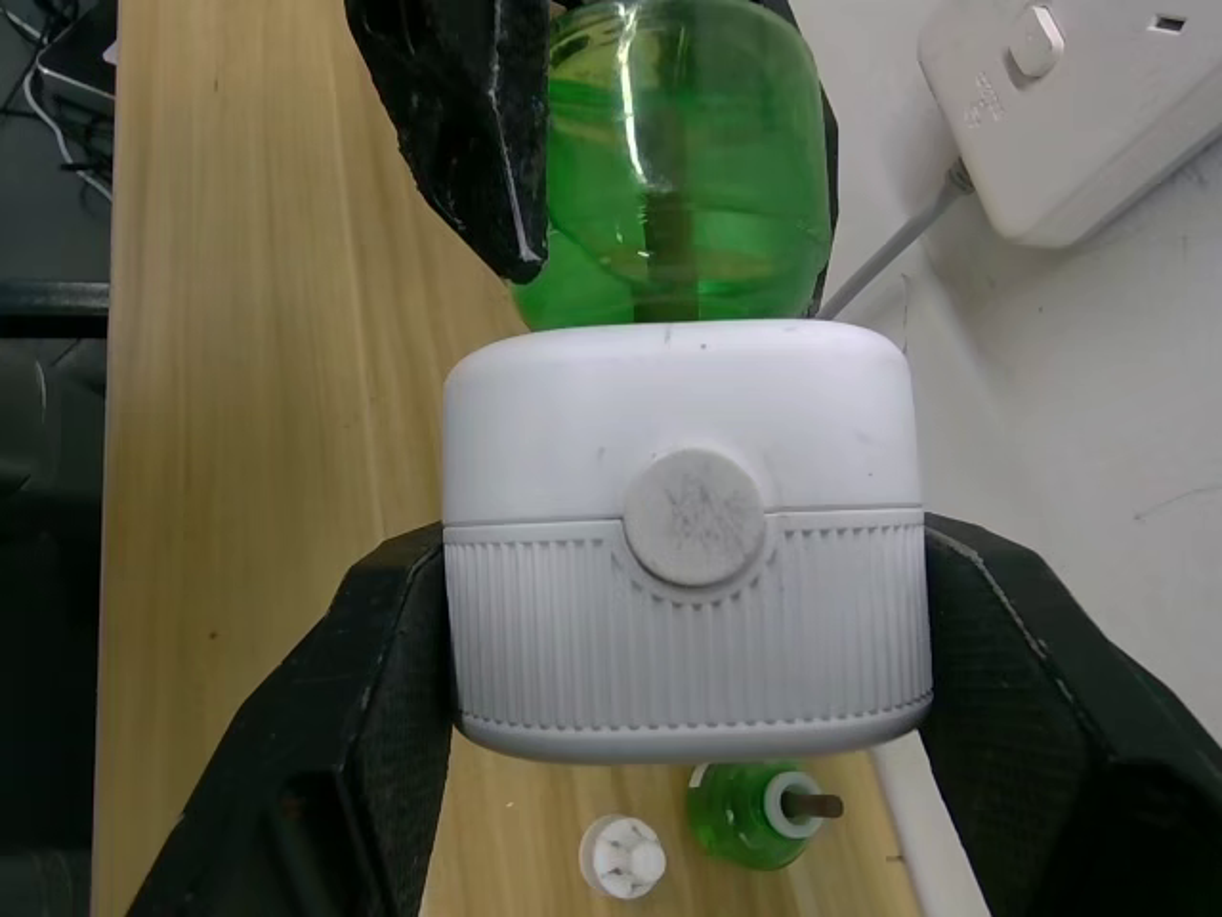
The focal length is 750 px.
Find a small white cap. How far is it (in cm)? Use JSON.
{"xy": [621, 851], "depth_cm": 28.6}
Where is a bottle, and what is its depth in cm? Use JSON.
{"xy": [753, 820], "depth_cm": 26.8}
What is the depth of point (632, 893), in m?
0.279
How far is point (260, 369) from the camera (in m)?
0.314
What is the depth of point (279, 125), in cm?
36.4
